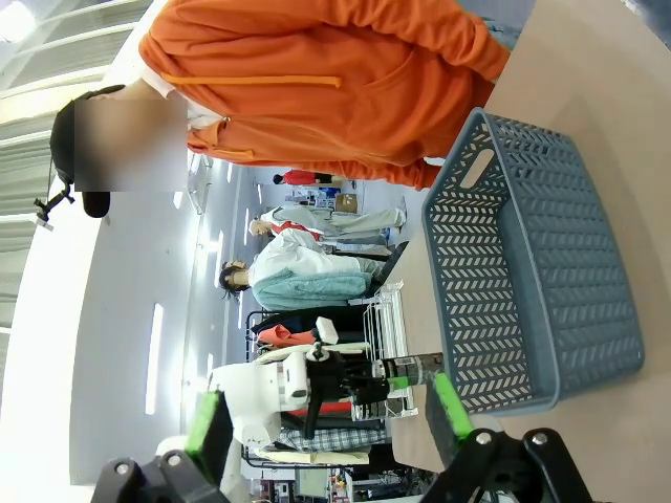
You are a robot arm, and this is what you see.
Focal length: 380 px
Please tell me the depth of the point at 161,90 as seen from the camera. Report lengths in millimeters.
Answer:
587 mm
If I'm looking through this camera, how far away is the point at 308,65 in millimeters?
Answer:
567 mm
Who is nearer to the camera, the point at 170,43 or the point at 238,149?
Answer:
the point at 170,43
The point at 155,95: more than 1000 mm from the lens or not?
Answer:
no
Guess how far the point at 379,91 is from the lens. Report lengths in millimeters.
Answer:
618 mm
How far back from the lens is the point at 256,87 in millimeters?
Answer:
594 mm
